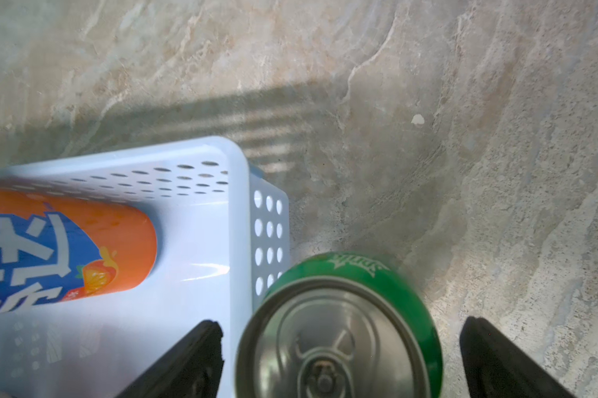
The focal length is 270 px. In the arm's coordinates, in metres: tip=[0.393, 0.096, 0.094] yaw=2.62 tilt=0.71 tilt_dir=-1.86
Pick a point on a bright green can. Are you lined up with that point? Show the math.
Bright green can: at (338, 370)
Spot straight below the gripper: (338, 374)
Error right in the image ≈ 0.005 m
Error up in the image ≈ 0.007 m
Image right, in the arm's axes = (cos(yaw), sin(yaw)) = (cos(2.62), sin(2.62)) = (-0.867, 0.498)
Image up, in the arm's axes = (-sin(yaw), cos(yaw)) = (-0.498, -0.867)
Move = error right × image right + error up × image up = 0.005 × (-0.867, 0.498) + 0.007 × (-0.498, -0.867) = (-0.008, -0.004) m
Goal = tip + move = (0.393, 0.096) + (-0.008, -0.004) = (0.385, 0.092) m
Length of the move = √((-0.008)² + (-0.004)²) = 0.009 m
Lined up (within 0.02 m)? 0.009 < 0.02, so yes
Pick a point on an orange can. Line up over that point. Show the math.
Orange can: at (42, 249)
Spot straight below the gripper: (338, 374)
Error right in the image ≈ -0.166 m
Error up in the image ≈ 0.045 m
Image right, in the arm's axes = (cos(yaw), sin(yaw)) = (cos(2.62), sin(2.62)) = (-0.867, 0.498)
Image up, in the arm's axes = (-sin(yaw), cos(yaw)) = (-0.498, -0.867)
Move = error right × image right + error up × image up = -0.166 × (-0.867, 0.498) + 0.045 × (-0.498, -0.867) = (0.122, -0.122) m
Goal = tip + move = (0.393, 0.096) + (0.122, -0.122) = (0.515, -0.026) m
Length of the move = √(0.122² + (-0.122)²) = 0.173 m
Lined up before the move (within 0.02 m)? 0.173 ≥ 0.02, so no
